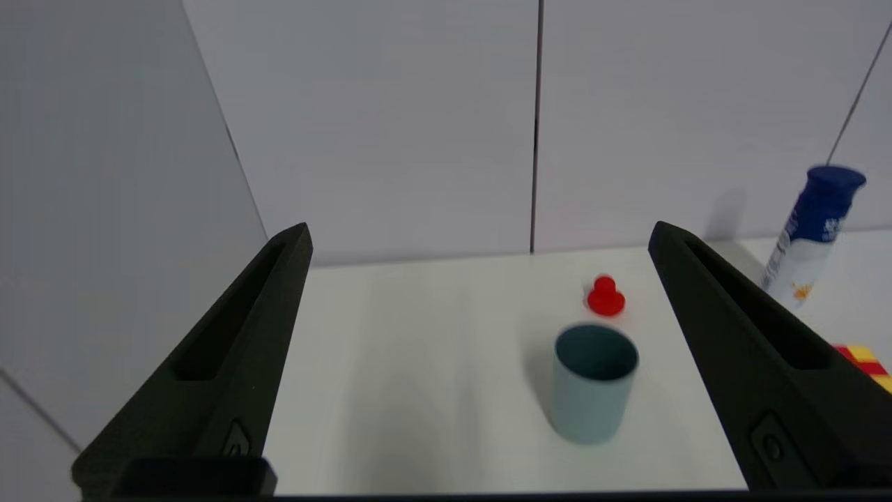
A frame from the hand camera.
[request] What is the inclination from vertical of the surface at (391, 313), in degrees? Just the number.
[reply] 90
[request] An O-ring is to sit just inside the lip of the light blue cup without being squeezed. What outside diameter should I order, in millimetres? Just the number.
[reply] 67
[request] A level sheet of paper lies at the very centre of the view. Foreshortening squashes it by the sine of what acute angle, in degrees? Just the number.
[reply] 35
